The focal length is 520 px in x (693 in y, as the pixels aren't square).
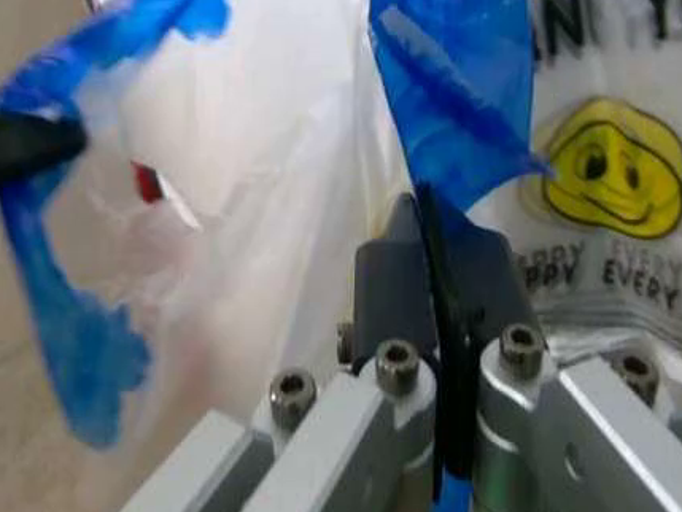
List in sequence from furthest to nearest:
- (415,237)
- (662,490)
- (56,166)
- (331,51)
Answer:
(331,51)
(56,166)
(415,237)
(662,490)

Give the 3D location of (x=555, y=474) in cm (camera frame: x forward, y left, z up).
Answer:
(8.1, -3.4, -2.6)

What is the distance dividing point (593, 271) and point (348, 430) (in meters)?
0.35

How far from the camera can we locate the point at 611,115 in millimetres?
318

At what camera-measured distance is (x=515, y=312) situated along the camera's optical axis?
0.334 ft

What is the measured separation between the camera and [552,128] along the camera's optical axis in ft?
1.14

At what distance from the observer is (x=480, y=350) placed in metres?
0.10

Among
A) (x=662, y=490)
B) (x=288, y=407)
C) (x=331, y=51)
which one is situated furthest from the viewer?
(x=331, y=51)

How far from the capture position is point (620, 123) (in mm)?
310

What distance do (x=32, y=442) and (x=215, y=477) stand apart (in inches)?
58.07

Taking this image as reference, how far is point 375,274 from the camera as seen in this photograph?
0.11 meters

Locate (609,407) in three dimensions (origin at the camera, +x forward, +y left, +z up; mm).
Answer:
(71, -38, -16)

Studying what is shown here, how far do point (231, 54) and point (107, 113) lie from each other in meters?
0.44

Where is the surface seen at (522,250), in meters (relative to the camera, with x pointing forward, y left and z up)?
(0.385, -0.138, 0.003)

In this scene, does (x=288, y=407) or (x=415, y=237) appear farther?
(x=415, y=237)

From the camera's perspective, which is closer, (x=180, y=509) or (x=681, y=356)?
(x=180, y=509)

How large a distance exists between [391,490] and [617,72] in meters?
0.29

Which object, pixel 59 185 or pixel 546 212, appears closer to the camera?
pixel 59 185

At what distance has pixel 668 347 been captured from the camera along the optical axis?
33.1cm

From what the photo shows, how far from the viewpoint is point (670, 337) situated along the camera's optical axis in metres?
0.33

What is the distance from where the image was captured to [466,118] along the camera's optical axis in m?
0.14

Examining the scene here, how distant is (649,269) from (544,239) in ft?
0.24

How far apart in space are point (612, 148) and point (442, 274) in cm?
27.0
